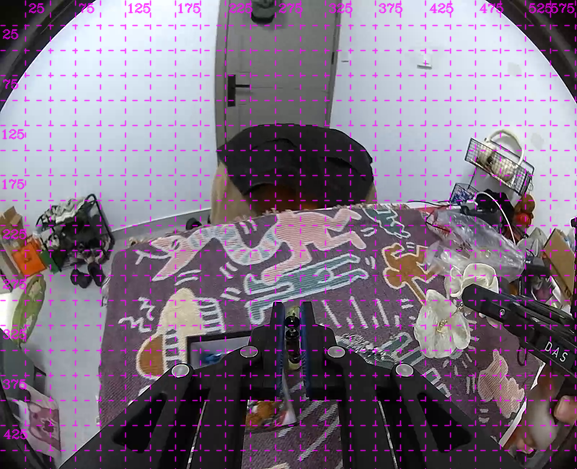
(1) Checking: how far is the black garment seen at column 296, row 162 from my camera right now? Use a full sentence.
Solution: The estimated depth of the black garment seen at column 296, row 162 from the camera is 61.3 centimeters.
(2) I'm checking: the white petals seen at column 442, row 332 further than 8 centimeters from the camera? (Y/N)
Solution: Y
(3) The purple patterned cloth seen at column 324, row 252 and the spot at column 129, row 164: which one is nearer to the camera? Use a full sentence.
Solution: Of the purple patterned cloth seen at column 324, row 252 and the spot at column 129, row 164, the lower depth value goes to the purple patterned cloth seen at column 324, row 252.
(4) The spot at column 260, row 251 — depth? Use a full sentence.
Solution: Along the camera's viewing axis, the spot at column 260, row 251 is 42.1 centimeters out.
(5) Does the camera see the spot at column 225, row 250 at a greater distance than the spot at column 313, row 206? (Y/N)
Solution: N
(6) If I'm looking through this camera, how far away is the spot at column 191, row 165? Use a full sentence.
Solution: The spot at column 191, row 165 is at a depth of 142.2 centimeters.
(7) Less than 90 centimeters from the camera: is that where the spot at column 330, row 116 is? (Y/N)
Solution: N
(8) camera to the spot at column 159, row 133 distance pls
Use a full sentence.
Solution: The z-distance from the camera to the spot at column 159, row 133 is 116.6 centimeters.
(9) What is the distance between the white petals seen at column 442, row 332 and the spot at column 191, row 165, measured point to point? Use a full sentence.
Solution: Measured in 3D, the distance from the white petals seen at column 442, row 332 to the spot at column 191, row 165 is 168.2 centimeters.
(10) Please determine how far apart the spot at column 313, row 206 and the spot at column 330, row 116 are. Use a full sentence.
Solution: A string stretched from the spot at column 313, row 206 to the spot at column 330, row 116 would measure 129.4 centimeters.
